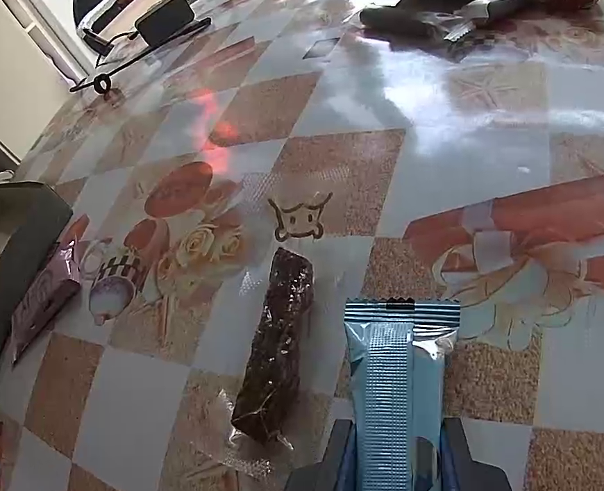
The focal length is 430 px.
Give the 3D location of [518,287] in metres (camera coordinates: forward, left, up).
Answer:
(0.128, -0.071, -0.012)

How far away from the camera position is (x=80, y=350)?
0.685 ft

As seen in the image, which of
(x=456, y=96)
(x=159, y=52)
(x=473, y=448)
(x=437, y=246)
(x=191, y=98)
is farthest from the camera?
(x=159, y=52)

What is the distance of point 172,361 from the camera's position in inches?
6.85

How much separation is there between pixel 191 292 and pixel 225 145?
9.8cm

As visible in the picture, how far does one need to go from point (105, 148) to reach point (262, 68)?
152mm

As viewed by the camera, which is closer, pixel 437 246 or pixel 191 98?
pixel 437 246

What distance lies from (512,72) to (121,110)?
1.099 ft

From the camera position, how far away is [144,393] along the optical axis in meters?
0.172

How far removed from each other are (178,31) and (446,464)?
0.526 metres

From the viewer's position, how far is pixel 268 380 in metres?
0.139

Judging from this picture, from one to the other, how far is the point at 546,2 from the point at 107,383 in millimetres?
340

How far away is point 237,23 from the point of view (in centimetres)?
37.7

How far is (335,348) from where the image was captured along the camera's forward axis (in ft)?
0.474

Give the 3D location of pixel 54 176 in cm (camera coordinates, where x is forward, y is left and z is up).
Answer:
(37.3, 24.8, 7.8)

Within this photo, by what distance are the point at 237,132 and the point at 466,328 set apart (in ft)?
0.589

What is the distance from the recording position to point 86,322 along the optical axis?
21.9 centimetres

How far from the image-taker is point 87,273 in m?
0.243

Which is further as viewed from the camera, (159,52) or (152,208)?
(159,52)

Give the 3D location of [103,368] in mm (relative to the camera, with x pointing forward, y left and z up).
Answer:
(193, 103, -55)

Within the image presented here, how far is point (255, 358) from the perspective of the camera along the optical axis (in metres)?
0.145

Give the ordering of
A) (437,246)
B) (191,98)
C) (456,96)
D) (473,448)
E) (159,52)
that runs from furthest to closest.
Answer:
1. (159,52)
2. (191,98)
3. (456,96)
4. (437,246)
5. (473,448)

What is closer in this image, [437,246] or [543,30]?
[437,246]
